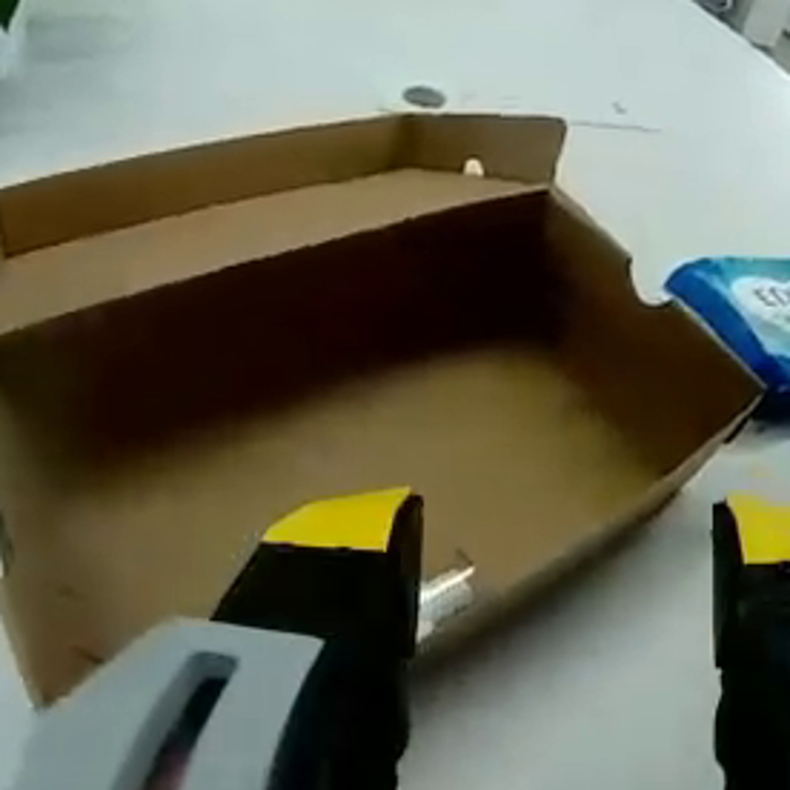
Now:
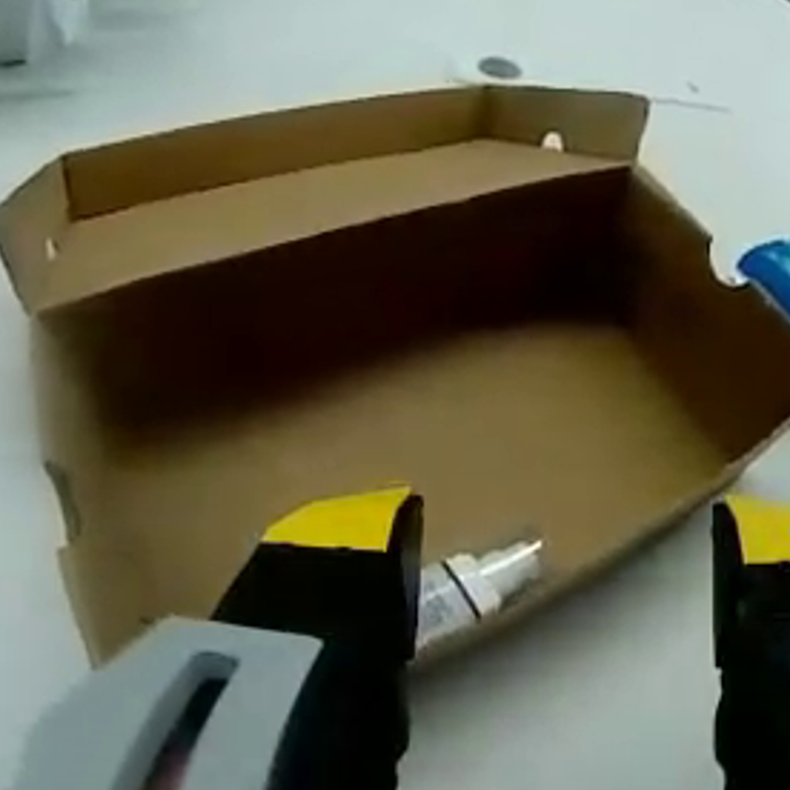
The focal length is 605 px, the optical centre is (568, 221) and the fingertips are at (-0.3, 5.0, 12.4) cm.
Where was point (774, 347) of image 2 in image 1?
[700, 364]
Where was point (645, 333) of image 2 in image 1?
[572, 354]
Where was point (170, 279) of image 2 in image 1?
[98, 311]
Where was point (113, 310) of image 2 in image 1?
[42, 344]
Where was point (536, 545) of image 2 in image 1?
[468, 571]
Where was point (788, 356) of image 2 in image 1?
[715, 372]
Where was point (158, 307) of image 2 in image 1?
[88, 340]
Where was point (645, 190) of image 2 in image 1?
[564, 212]
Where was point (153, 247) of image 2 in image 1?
[82, 281]
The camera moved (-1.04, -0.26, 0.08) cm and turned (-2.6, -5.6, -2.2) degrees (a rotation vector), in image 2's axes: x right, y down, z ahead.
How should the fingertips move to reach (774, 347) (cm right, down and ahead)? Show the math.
In image 1: (700, 364)
Lens distortion: too large to triangulate
Estimated depth ≈ 26.1 cm
Right of the camera ≈ 9.4 cm
Down from the camera ≈ 5.8 cm
Offset = (right, down, depth) − fingertips = (9.4, 5.8, 26.1) − (-0.3, 5.0, 12.4) = (9.7, 0.8, 13.7) cm
Is that point where the fingertips would close? no
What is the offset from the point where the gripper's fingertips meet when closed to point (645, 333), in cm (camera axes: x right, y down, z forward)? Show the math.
In image 1: (572, 354)
Lens distortion: too large to triangulate
Estimated depth ≈ 32.4 cm
Right of the camera = (x − centre x) × depth ÷ focal length = (645 − 568) × 32.4 ÷ 605 = 4.1 cm
Down from the camera = (y − centre y) × depth ÷ focal length = (333 − 221) × 32.4 ÷ 605 = 6.0 cm
Offset = (right, down, depth) − fingertips = (4.1, 6.0, 32.4) − (-0.3, 5.0, 12.4) = (4.4, 1.0, 20.0) cm
Is that point where the fingertips would close? no
